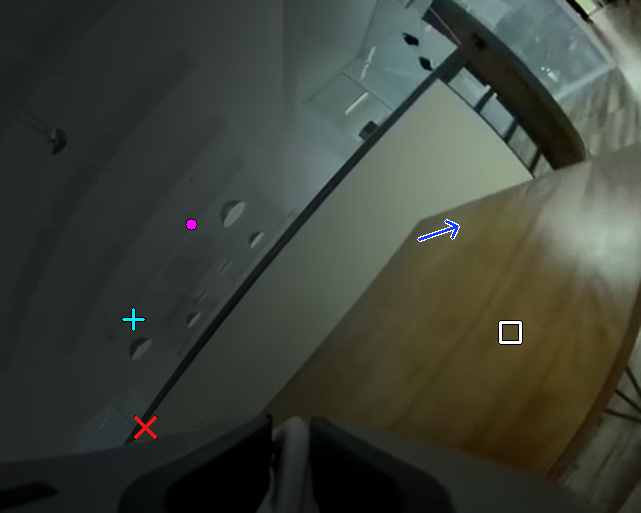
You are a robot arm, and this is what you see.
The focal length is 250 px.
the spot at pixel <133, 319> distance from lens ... 13.5 ft
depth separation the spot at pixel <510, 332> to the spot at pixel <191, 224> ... 13.6 ft
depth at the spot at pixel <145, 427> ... 1.9 ft
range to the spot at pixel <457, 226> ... 1.6 ft
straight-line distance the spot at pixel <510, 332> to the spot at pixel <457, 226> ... 1.1 ft
